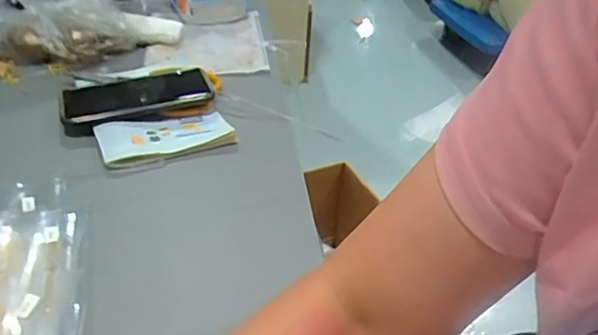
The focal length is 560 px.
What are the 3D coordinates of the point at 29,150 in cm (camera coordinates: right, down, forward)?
(-28.8, -1.8, 59.8)

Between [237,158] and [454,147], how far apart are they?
37.3 cm

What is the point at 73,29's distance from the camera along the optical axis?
72.6 centimetres

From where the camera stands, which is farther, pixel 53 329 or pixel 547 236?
pixel 53 329

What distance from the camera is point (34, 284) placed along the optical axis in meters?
0.422

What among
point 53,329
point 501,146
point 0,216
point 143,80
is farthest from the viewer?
point 143,80

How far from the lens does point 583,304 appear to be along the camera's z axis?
22.8cm

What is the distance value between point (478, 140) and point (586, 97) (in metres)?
0.049

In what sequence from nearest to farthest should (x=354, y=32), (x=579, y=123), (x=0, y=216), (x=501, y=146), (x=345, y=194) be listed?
(x=579, y=123) → (x=501, y=146) → (x=0, y=216) → (x=345, y=194) → (x=354, y=32)

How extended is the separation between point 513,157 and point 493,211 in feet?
0.086

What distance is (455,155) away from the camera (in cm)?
25.9

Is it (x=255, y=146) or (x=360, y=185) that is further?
(x=360, y=185)

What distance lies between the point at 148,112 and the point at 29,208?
163mm

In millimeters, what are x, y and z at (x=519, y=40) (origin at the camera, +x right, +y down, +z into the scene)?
(99, -57, 252)

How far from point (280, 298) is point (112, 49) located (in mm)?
579

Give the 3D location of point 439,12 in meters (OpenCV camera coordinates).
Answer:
(0.597, -0.659, 2.374)

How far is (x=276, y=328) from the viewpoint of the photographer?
0.902ft

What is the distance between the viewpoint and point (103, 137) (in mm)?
609

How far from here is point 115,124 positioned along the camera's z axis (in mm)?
610

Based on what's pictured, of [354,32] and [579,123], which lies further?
[354,32]

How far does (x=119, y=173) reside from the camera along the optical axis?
1.821 feet

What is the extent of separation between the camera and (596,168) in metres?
0.217
